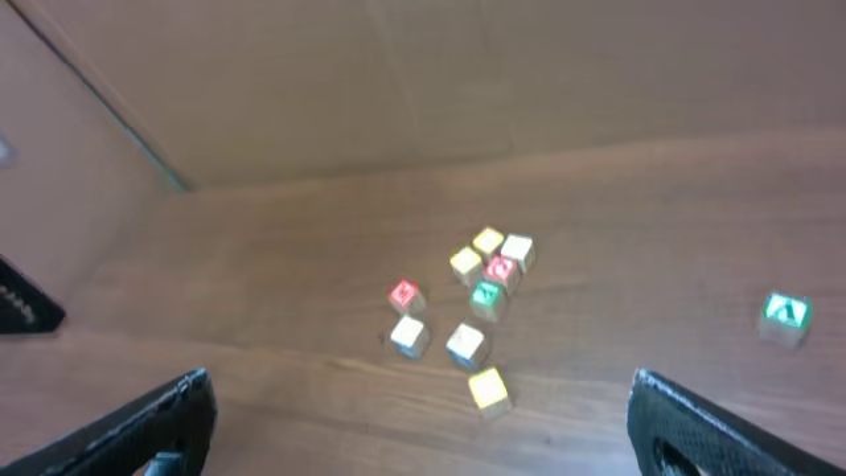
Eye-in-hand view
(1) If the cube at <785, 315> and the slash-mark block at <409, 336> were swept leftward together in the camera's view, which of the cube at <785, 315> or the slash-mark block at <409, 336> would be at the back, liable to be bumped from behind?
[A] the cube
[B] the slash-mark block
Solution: A
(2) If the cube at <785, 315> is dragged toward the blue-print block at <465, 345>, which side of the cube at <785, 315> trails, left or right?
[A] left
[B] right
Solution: B
